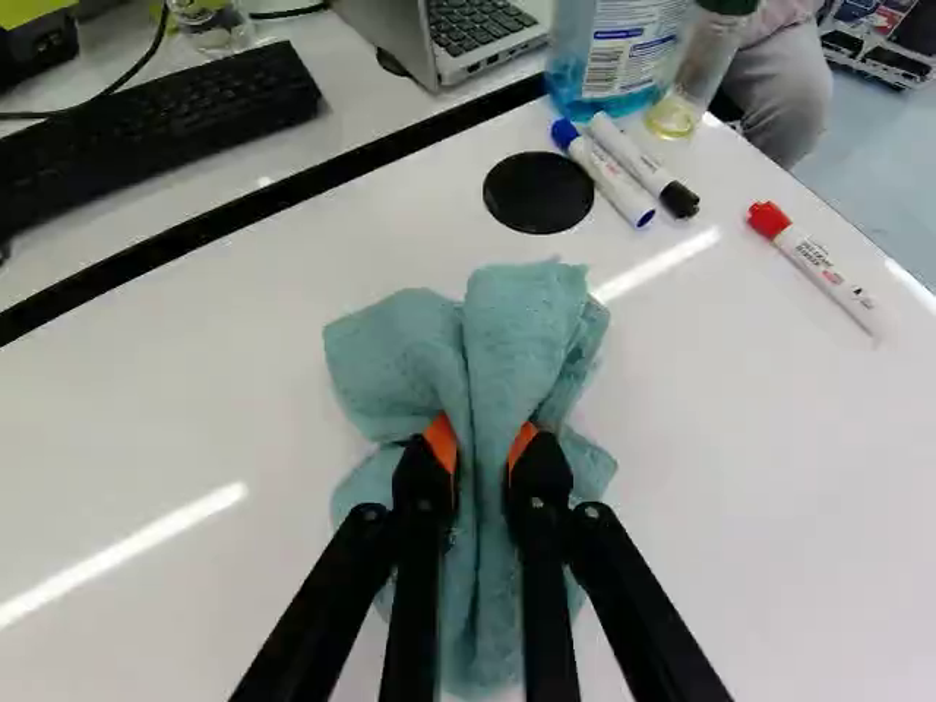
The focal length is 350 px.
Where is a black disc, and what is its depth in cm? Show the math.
Location: (537, 193)
Edge pixels: (483, 193), (593, 193)
Span in the image = 593 - 483 = 110 px
True span: about 8.8 cm
Depth = focal length * true span / span in the image = 350 * 8.8 / 110 = 28.0 cm
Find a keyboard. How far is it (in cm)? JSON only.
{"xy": [462, 25], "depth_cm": 33.7}
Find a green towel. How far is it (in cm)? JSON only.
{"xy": [502, 359], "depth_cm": 13.4}
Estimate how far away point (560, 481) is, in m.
0.115
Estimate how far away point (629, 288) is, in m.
0.249
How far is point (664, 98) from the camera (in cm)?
29.6
